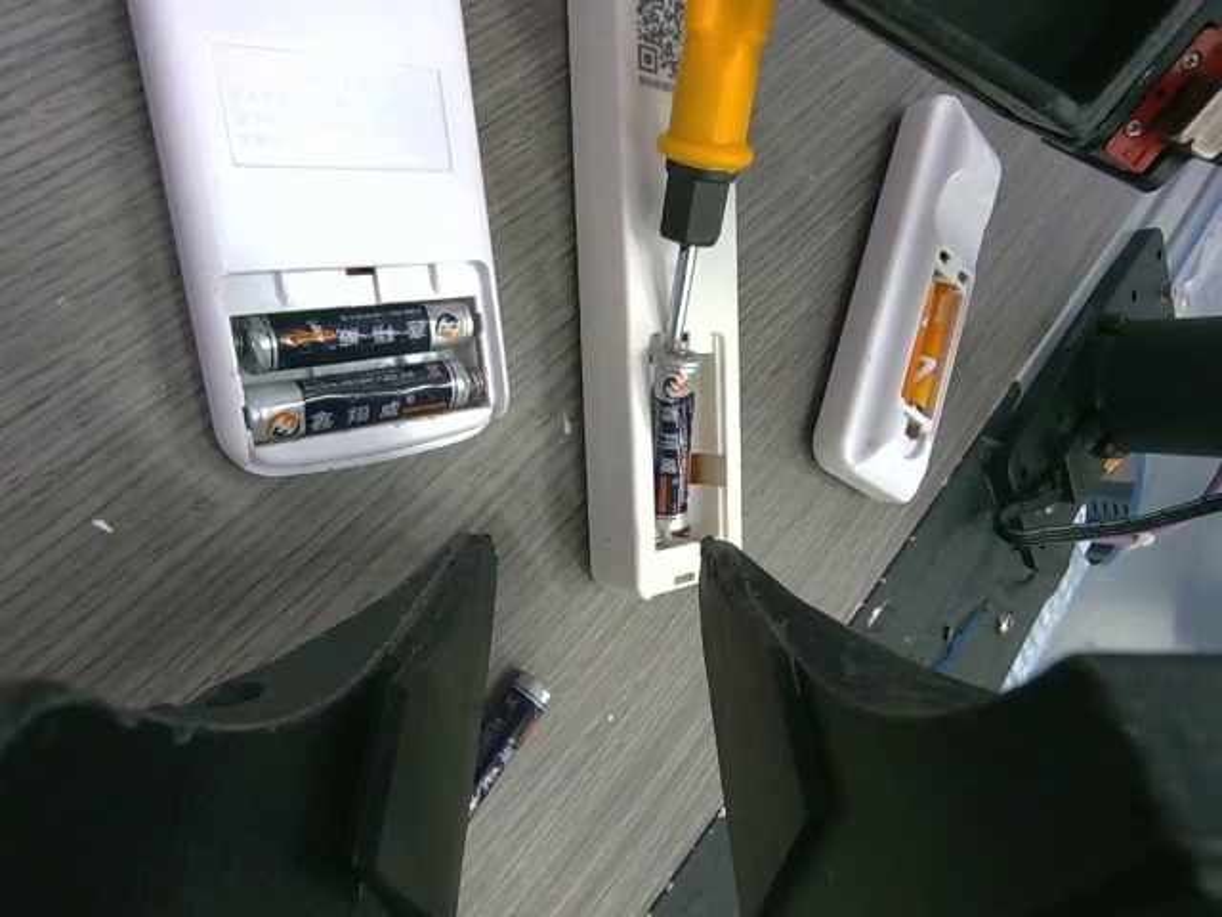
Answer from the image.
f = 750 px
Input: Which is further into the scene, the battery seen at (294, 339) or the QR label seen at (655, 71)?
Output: Probably the QR label.
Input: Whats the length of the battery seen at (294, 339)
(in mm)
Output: Looks like 43 mm.
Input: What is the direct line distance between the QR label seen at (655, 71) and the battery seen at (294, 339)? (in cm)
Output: About 9.6 cm apart.
